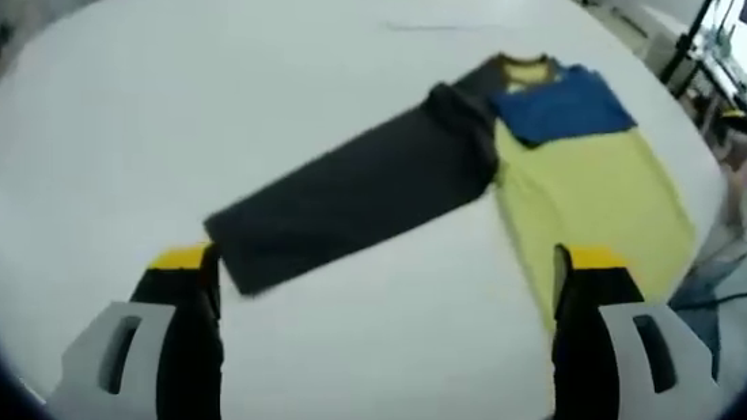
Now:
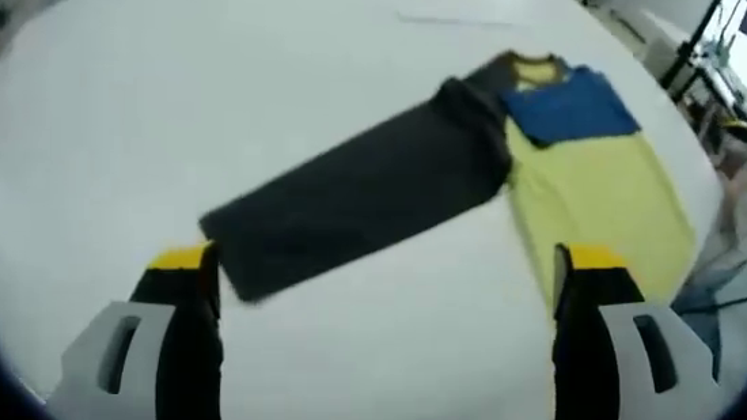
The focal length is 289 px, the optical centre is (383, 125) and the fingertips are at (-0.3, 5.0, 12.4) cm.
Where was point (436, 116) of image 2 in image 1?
[427, 119]
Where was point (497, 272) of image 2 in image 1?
[485, 270]
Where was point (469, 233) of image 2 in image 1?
[455, 231]
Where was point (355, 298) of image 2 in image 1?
[348, 292]
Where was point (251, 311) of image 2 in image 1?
[251, 306]
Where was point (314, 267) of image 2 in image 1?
[311, 261]
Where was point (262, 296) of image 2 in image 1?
[261, 290]
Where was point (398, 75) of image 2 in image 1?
[389, 82]
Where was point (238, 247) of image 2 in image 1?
[237, 245]
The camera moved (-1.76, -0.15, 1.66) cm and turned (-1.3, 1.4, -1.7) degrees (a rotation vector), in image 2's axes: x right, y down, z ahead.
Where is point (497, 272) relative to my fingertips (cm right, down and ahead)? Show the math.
Match in image 1: (485, 270)
Lens distortion: too large to triangulate
Depth by eye ≈ 21.4 cm
Right of the camera ≈ 9.9 cm
Down from the camera ≈ 12.8 cm
From the fingertips = (right, down, depth) - fingertips = (9.9, 12.8, 21.4) - (-0.3, 5.0, 12.4) = (10.2, 7.8, 9.0) cm
Between the fingers? no
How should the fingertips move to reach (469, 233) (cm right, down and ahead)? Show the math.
Match in image 1: (455, 231)
Lens distortion: small
Without the rotation = (455, 231) rotated by (1.3, -1.4, 1.7) degrees = (444, 225)
Parallax in x = 444 - 469 = -25 px
Pixels from centre = 444 - 383 = 61 px
Depth = (focal length * move right - pixels from centre * move ahead) / parallax = (289 * (-1.76) - 61 * 1.66) / (-25) = (-508.64 - 101.26) / (-25) = -609.9 / (-25) = 24.4 cm
Right of the camera ≈ 7.8 cm
Down from the camera ≈ 9.9 cm
From the fingertips = (right, down, depth) - fingertips = (7.8, 9.9, 24.4) - (-0.3, 5.0, 12.4) = (8.1, 4.9, 12.0) cm
Between the fingers? no
